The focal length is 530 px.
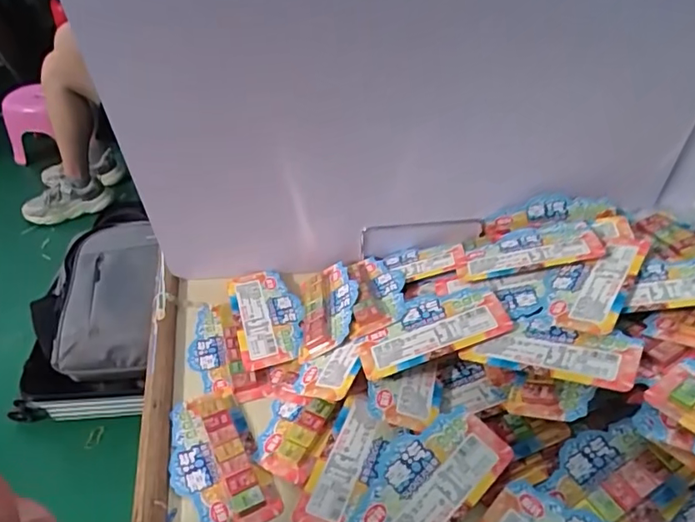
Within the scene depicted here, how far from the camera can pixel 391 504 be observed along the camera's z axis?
1.433 ft

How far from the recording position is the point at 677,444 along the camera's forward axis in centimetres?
38.9

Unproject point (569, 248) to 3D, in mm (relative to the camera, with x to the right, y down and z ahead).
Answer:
(229, -13, 547)

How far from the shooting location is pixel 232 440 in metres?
0.504

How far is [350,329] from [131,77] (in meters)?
0.316

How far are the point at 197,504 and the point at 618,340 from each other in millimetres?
388

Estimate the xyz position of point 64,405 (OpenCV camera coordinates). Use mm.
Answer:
(-620, 317, 1165)

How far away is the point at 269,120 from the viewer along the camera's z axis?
42.3cm

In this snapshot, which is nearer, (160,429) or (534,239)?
(160,429)

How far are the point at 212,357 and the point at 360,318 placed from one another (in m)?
0.171

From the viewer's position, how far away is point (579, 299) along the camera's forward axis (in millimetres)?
494

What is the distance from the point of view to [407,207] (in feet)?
1.959

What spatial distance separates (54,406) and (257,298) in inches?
31.42

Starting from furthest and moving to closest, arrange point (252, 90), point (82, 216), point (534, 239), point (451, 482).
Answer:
point (82, 216) > point (534, 239) > point (451, 482) > point (252, 90)

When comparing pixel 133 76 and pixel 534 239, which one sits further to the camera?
pixel 534 239

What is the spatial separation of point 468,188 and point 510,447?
0.868ft

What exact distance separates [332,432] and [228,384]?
0.423 ft

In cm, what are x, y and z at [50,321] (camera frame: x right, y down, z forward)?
(-70.1, 14.3, 125.5)

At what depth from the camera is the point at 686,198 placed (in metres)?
0.626

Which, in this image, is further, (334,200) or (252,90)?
(334,200)

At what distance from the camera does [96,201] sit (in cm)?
179.5

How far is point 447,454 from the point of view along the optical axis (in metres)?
0.457

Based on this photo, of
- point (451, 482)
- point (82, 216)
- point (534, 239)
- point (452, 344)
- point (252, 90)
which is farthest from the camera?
point (82, 216)
